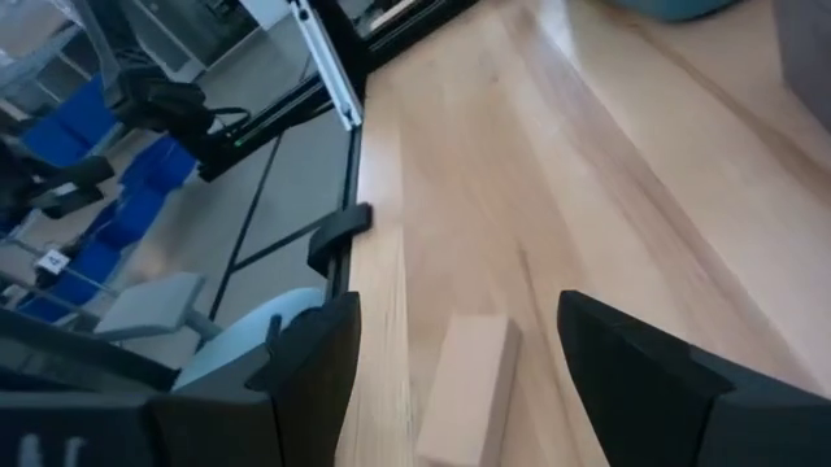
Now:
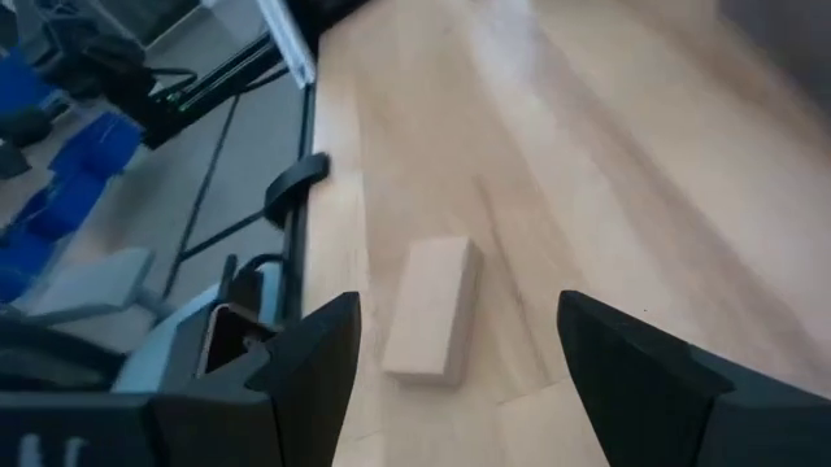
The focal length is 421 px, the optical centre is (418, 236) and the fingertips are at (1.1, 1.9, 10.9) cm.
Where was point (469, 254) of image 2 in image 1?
[508, 334]
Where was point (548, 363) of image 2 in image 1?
[582, 455]
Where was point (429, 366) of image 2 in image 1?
[465, 455]
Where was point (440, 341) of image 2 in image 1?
[478, 429]
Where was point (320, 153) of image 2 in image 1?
[363, 203]
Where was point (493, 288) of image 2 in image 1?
[531, 370]
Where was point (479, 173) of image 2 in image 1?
[521, 242]
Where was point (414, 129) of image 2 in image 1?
[457, 186]
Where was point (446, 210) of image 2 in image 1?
[486, 281]
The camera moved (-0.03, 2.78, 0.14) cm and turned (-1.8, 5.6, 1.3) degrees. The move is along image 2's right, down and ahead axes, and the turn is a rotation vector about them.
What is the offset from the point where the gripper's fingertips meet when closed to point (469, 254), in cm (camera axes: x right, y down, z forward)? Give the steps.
Same point in image 1: (508, 334)
Lens distortion: small
Corrected for the turn = (508, 334) rotated by (1.8, -5.6, -1.3) degrees = (467, 317)
Disparity in y = 317 − 254 = 63 px
Pixels from centre = 317 − 236 = 81 px
Depth = (focal length × move down − pixels from centre × move ahead) ÷ disparity = (421 × 2.78 − 81 × 0.14) ÷ 63 = (1170.38 − 11.34) ÷ 63 = 1159.04 ÷ 63 = 18.4 cm
Right of the camera = (x − centre x) × depth ÷ focal length = (469 − 418) × 18.4 ÷ 421 = 2.2 cm
Down from the camera = (y − centre y) × depth ÷ focal length = (254 − 236) × 18.4 ÷ 421 = 0.8 cm
Offset = (right, down, depth) − fingertips = (2.2, 0.8, 18.4) − (1.1, 1.9, 10.9) = (1.1, -1.1, 7.5) cm
Would closing now pinch that exact spot? no
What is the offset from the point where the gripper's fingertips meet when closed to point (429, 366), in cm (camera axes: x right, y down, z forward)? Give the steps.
Same point in image 1: (465, 455)
Lens distortion: small
Corrected for the turn = (465, 455) rotated by (1.8, -5.6, -1.3) degrees = (428, 436)
Disparity in y = 436 − 366 = 70 px
Pixels from centre = 436 − 236 = 200 px
Depth = (focal length × move down − pixels from centre × move ahead) ÷ disparity = (421 × 2.78 − 200 × 0.14) ÷ 70 = (1170.38 − 28) ÷ 70 = 1142.38 ÷ 70 = 16.3 cm
Right of the camera = (x − centre x) × depth ÷ focal length = (429 − 418) × 16.3 ÷ 421 = 0.4 cm
Down from the camera = (y − centre y) × depth ÷ focal length = (366 − 236) × 16.3 ÷ 421 = 5.0 cm
Offset = (right, down, depth) − fingertips = (0.4, 5.0, 16.3) − (1.1, 1.9, 10.9) = (-0.7, 3.1, 5.4) cm
Would closing now pinch that exact spot? no
